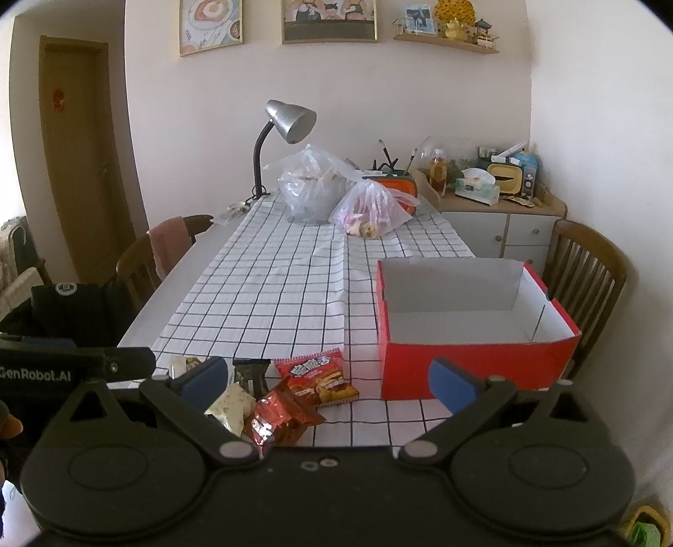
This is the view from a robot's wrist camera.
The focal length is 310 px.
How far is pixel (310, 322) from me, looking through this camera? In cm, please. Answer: 54.9 cm.
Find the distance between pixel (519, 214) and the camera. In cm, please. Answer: 100.3 cm.
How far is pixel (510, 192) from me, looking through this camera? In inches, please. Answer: 43.7 in.
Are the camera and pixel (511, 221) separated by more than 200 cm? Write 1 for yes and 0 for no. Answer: 0
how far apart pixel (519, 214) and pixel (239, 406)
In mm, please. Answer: 1129 mm.
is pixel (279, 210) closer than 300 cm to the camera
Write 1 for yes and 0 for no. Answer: 1
